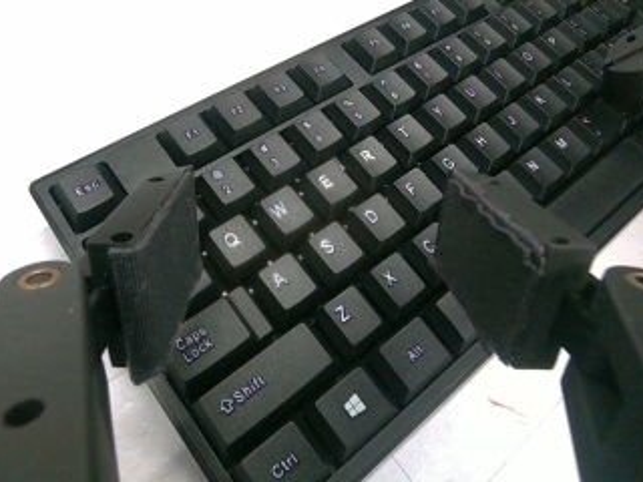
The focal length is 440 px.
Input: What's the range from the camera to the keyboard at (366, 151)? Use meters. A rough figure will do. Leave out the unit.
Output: 0.15
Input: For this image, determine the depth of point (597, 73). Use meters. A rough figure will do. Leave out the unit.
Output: 0.19
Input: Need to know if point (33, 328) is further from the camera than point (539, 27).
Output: No
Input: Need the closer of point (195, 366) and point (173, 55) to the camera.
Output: point (195, 366)
